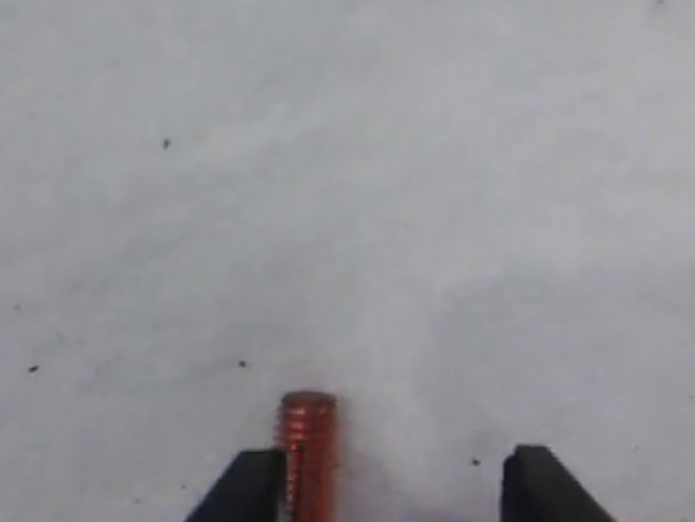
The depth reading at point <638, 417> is 14cm.
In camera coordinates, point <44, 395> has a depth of 14cm.
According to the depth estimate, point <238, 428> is 14cm from the camera.
